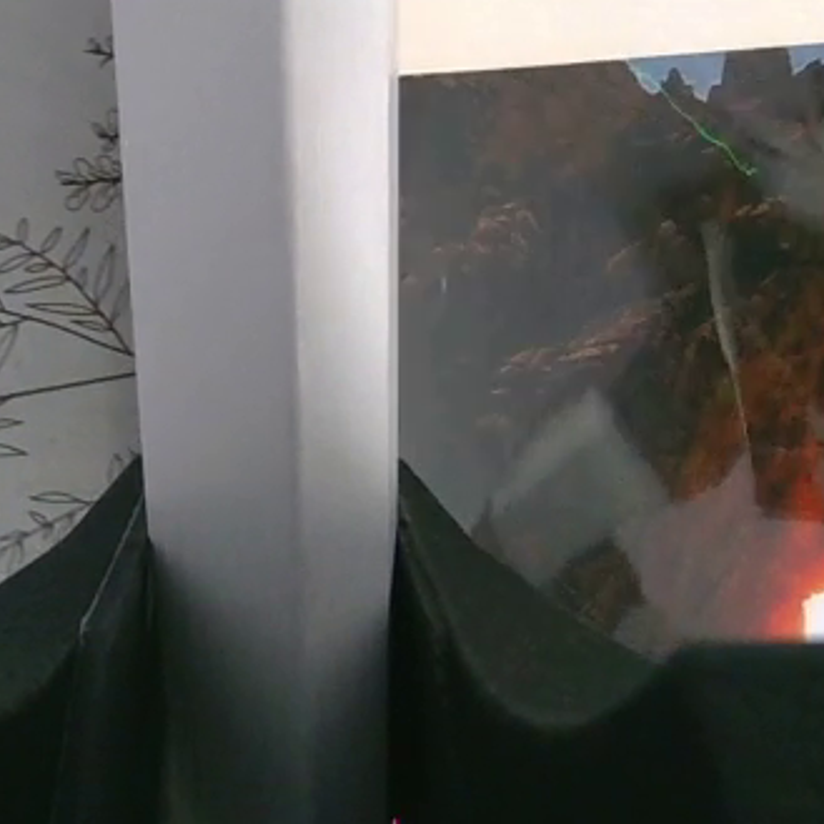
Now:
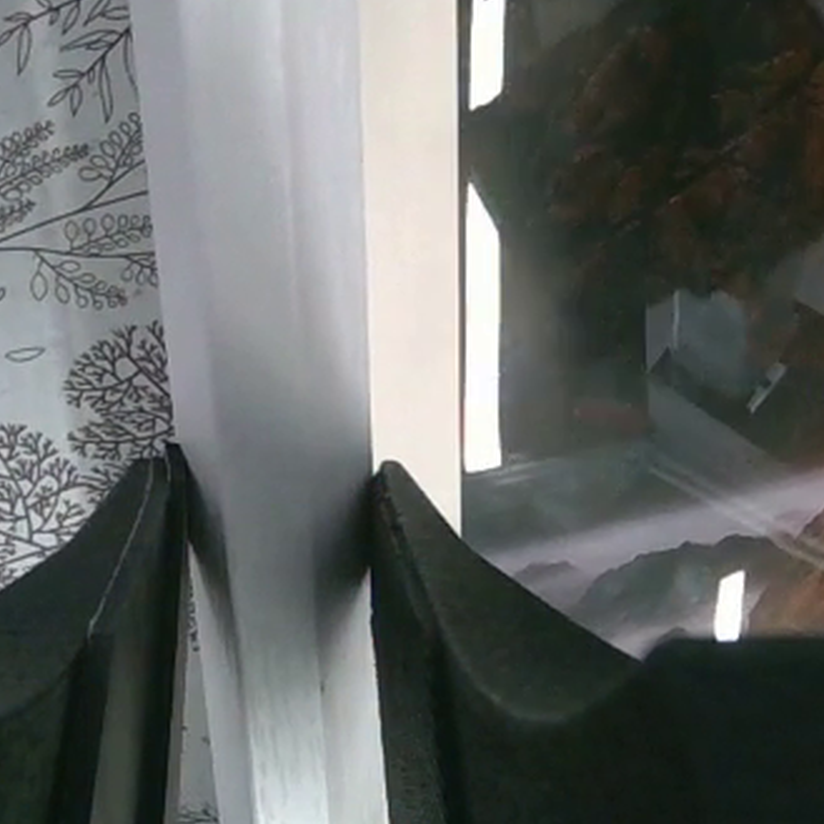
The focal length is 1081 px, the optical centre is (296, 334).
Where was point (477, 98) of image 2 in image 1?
hidden
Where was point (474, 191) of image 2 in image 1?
hidden
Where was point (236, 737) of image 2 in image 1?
out of view
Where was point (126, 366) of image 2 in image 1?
out of view
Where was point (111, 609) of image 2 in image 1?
on the gripper
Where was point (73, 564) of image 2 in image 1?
on the gripper
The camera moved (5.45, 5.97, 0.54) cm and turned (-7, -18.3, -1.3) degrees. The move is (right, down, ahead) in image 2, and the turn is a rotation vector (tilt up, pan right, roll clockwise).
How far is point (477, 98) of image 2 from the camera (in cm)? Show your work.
Same point in image 1: hidden, so can't triangulate
Depth by eye ≈ 17.7 cm
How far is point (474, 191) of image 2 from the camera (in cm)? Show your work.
Same point in image 1: hidden, so can't triangulate
Depth by eye ≈ 18.2 cm
